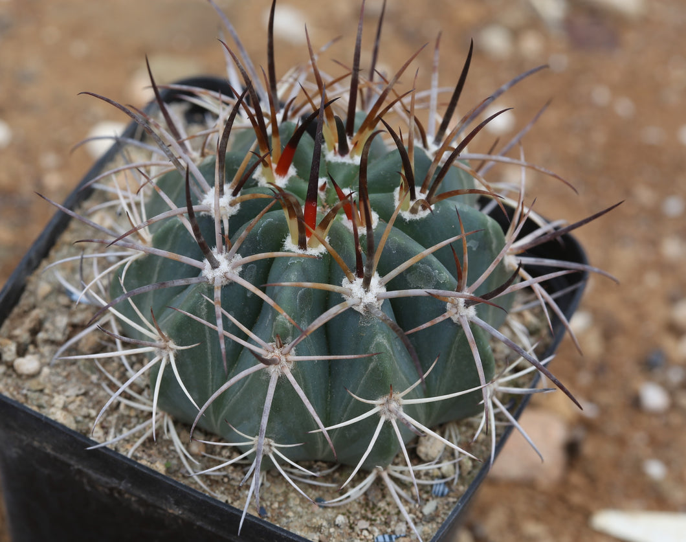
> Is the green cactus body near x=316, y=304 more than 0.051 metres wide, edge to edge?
Yep
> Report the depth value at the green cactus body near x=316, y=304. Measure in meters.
0.197 metres
